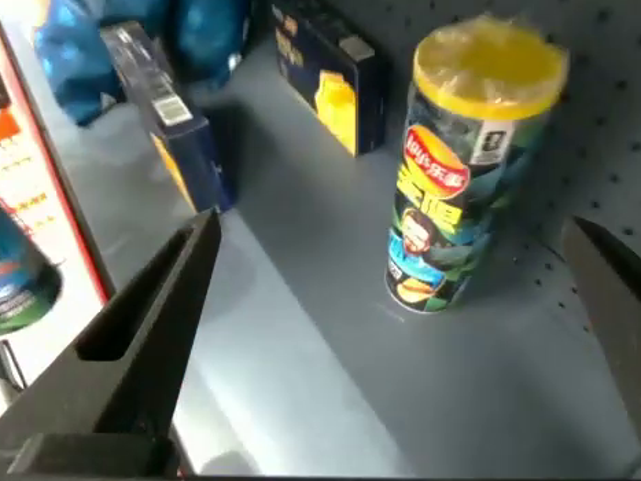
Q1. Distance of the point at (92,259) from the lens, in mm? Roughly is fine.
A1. approximately 404 mm

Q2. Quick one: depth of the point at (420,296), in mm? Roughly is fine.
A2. approximately 324 mm

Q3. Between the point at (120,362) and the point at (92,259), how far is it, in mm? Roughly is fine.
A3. approximately 366 mm

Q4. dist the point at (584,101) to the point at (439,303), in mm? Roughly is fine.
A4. approximately 165 mm

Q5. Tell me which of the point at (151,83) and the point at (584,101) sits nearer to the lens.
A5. the point at (584,101)

